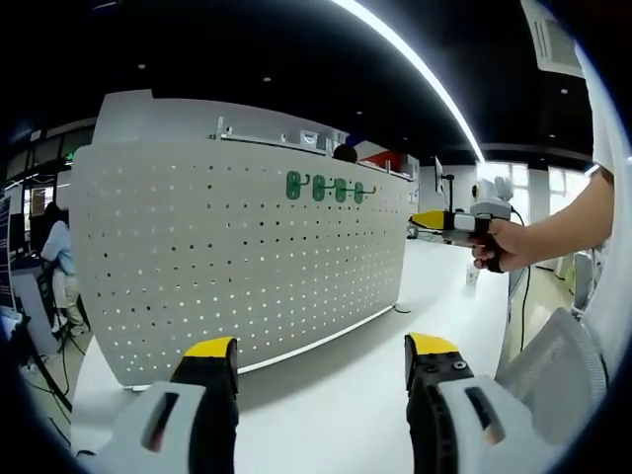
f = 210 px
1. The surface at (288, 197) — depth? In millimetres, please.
315mm
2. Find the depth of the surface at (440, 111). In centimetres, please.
262.9cm
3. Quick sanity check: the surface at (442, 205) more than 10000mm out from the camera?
no
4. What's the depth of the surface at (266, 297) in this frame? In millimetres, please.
317mm
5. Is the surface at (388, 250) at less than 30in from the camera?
yes
